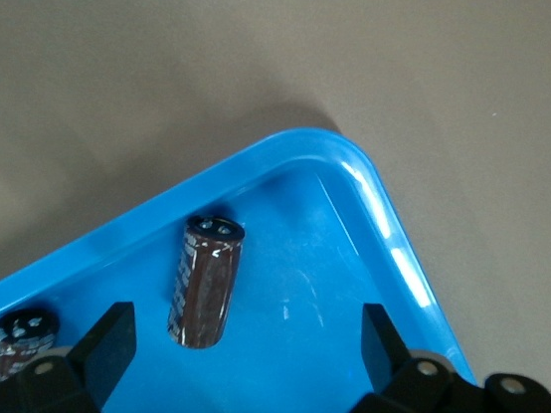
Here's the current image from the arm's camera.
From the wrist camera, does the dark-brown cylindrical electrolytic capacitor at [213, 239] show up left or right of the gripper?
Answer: left
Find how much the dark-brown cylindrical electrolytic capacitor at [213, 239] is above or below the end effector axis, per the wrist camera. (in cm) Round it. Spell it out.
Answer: three centimetres up
